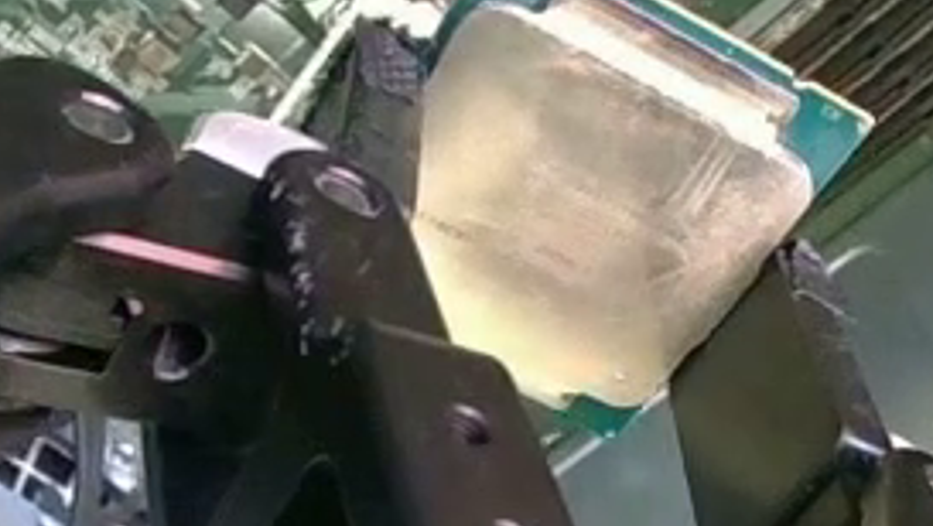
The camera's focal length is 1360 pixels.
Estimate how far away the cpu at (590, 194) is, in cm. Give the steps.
Real size ≈ 4.1 cm
Edges: (421, 97), (747, 284)
Size in the image = √((747 − 421)² + (284 − 97)²) = 376 px
Distance = focal length × real size ÷ size in the image = 1360 × 4.1 ÷ 376 = 14.8 cm
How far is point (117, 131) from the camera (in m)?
0.104
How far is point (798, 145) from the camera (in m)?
0.142
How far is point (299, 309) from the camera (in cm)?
9.7
